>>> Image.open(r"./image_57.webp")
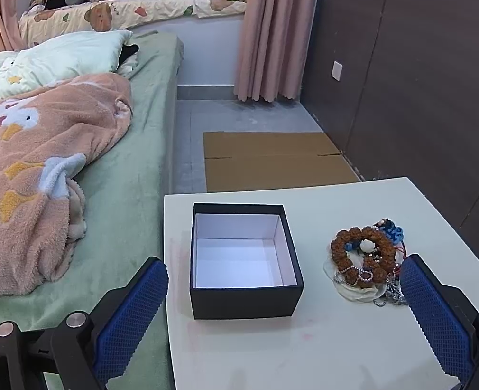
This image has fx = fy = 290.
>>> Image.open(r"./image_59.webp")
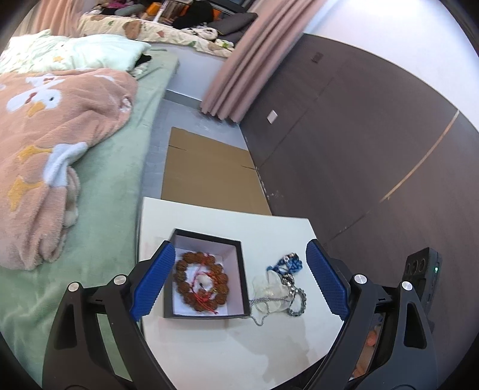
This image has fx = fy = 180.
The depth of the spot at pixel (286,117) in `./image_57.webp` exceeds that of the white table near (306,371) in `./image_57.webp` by 149.7 centimeters.
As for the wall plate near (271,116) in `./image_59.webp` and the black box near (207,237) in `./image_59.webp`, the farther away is the wall plate.
